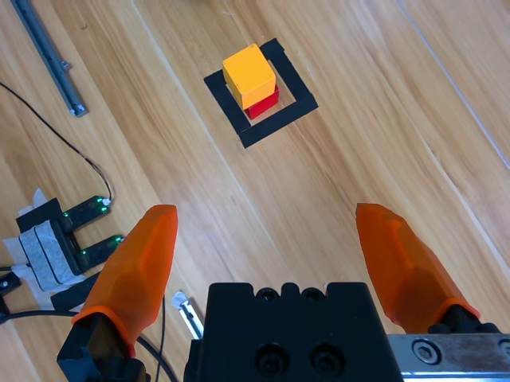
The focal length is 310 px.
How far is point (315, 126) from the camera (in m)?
0.38
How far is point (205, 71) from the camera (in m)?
0.38
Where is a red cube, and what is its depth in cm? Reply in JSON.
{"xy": [263, 104], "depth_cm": 35.1}
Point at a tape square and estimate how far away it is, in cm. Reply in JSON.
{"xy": [275, 126], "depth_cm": 37.6}
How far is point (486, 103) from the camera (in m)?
0.37
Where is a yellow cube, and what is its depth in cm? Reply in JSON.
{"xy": [249, 73], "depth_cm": 30.0}
